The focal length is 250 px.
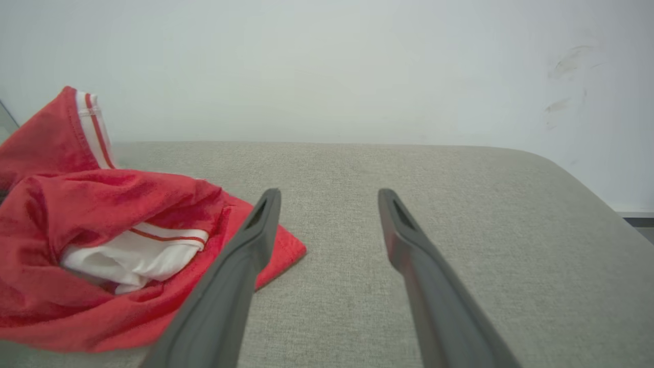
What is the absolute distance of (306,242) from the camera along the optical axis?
24.6 cm

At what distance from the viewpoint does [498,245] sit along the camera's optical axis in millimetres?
245

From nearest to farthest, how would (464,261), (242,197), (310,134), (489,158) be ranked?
(464,261) → (242,197) → (489,158) → (310,134)

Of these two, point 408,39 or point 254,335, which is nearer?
point 254,335

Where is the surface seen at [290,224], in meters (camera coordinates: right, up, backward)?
(-0.038, -0.046, -0.266)

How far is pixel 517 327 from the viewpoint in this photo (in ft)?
0.602

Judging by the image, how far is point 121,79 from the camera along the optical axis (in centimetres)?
56.4

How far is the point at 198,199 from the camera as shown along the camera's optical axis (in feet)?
0.740

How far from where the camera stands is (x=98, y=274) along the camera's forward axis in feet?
0.557

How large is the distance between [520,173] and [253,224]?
1.346 ft

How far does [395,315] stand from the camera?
191 mm

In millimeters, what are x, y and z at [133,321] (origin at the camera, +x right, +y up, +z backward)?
(-135, -98, -168)

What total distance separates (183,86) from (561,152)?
2.978 feet

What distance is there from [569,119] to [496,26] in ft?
0.942

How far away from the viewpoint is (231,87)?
1.817 feet

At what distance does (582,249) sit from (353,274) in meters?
0.238

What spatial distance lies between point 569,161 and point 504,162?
1.278 ft

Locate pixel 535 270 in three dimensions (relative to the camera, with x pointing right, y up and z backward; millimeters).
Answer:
(193, -82, -222)

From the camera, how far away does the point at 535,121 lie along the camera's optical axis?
0.548 metres

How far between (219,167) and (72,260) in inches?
8.67

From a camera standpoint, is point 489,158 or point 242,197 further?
point 489,158

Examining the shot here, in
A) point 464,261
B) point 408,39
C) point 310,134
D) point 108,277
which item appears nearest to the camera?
point 108,277

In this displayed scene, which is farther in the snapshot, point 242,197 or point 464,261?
point 242,197
